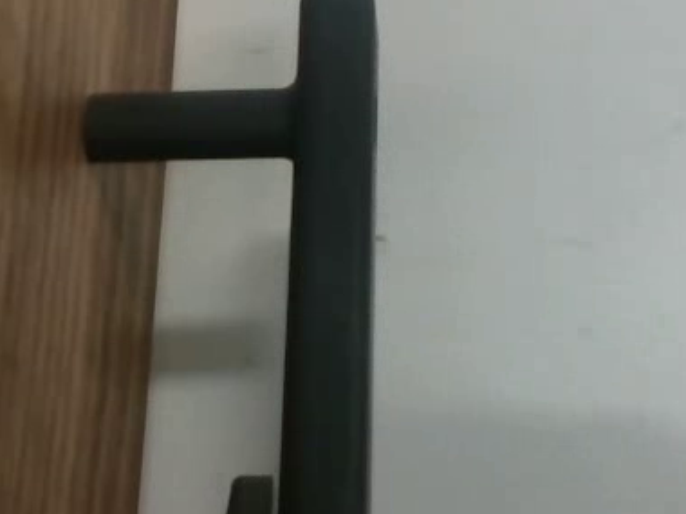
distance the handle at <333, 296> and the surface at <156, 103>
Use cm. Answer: 5.3 cm
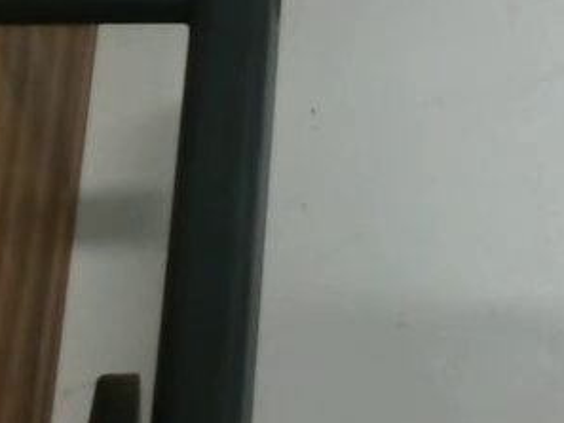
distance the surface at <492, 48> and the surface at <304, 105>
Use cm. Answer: 4.6 cm
